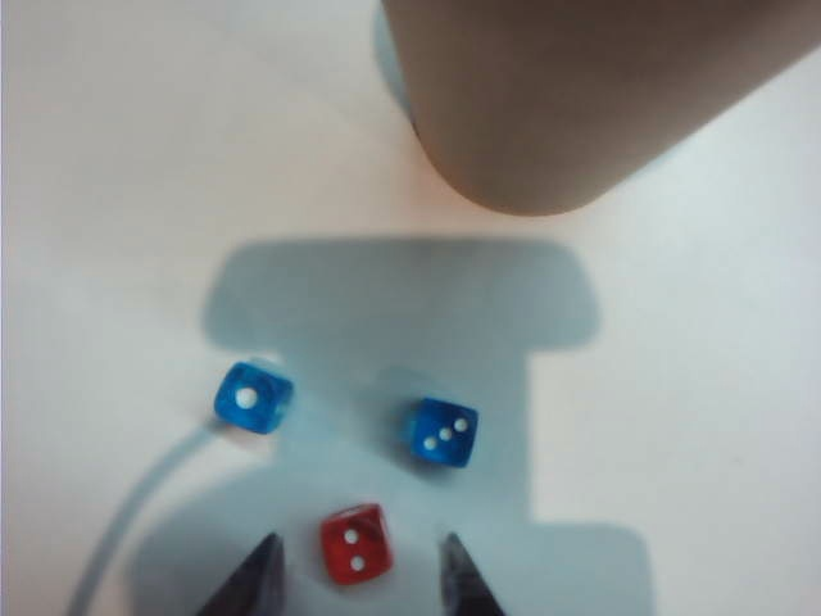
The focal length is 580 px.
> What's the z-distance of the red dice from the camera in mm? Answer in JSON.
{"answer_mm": 118}
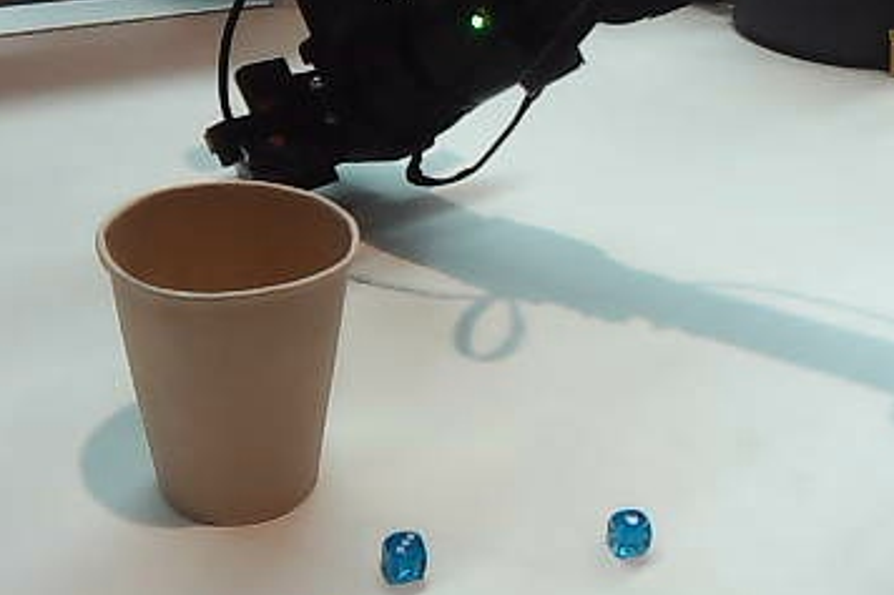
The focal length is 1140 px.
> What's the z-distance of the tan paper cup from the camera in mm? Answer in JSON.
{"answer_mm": 382}
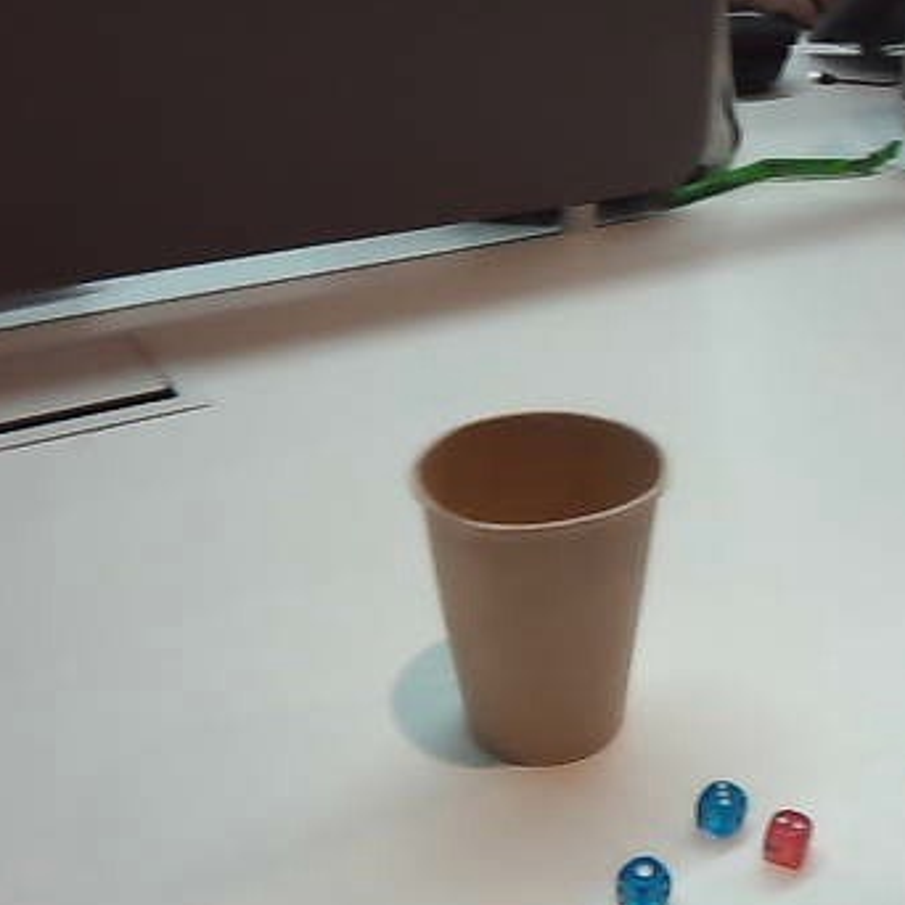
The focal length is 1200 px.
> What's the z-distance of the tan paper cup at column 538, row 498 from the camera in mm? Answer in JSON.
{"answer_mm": 391}
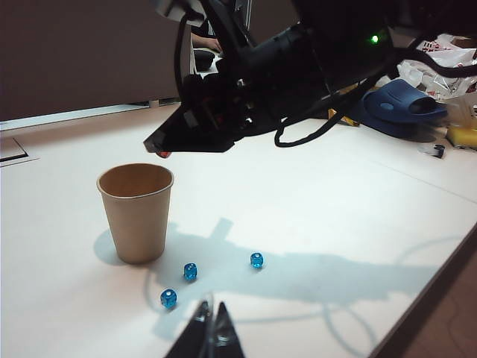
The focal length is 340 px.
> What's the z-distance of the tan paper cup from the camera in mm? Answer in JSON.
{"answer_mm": 392}
